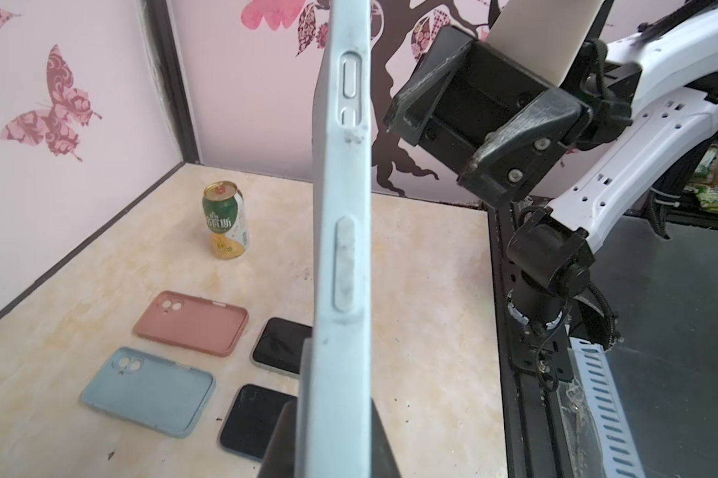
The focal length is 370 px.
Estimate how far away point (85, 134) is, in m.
0.727
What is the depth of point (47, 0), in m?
0.624
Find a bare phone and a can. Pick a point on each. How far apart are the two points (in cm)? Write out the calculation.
Bare phone: at (278, 349), depth ≈ 49.5 cm
Can: at (223, 197), depth ≈ 59.2 cm
Difference in the image plane ≈ 21.7 cm
Depth difference = 59.2 − 49.5 = 9.7 cm
Distance = √(difference in the image plane² + depth difference²) = √(21.7² + 9.7²) = 23.8 cm
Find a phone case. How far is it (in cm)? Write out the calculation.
Pixel: (190, 322)
Opposite edges: (185, 346), (196, 297)
Span in pixels = √((196 − 185)² + (346 − 297)²) = 50 px
True span ≈ 7.2 cm
Distance = focal length × true span / span in pixels = 370 × 7.2 / 50 = 53.3 cm
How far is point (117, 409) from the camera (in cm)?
44.1
